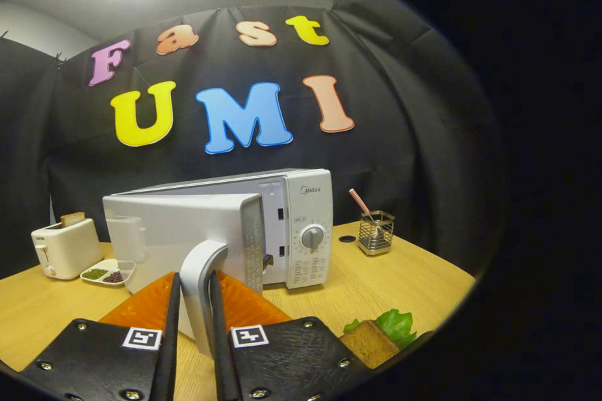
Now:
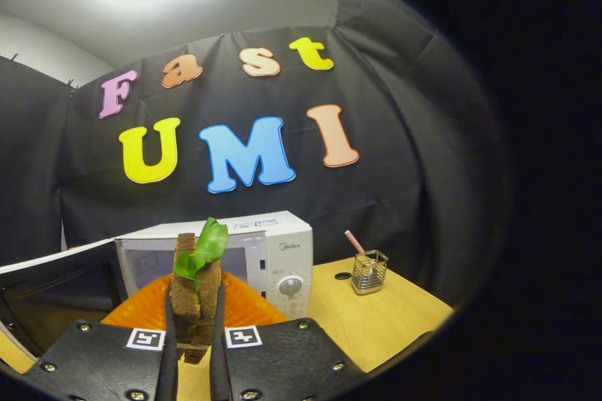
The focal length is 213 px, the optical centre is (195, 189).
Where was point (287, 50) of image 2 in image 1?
[284, 25]
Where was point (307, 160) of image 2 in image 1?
[303, 124]
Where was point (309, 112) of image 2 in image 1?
[305, 81]
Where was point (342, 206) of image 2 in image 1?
[339, 171]
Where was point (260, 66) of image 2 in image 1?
[257, 37]
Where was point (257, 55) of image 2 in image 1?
[253, 27]
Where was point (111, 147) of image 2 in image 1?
[102, 113]
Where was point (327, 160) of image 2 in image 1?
[323, 126]
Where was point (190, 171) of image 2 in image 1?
[186, 133]
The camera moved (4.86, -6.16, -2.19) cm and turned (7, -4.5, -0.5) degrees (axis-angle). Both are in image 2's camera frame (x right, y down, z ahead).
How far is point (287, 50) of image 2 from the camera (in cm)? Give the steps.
In image 1: (284, 25)
Lens distortion: too large to triangulate
Estimated depth ≈ 73.9 cm
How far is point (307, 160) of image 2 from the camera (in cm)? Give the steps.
In image 1: (303, 124)
Lens distortion: too large to triangulate
Estimated depth ≈ 67.9 cm
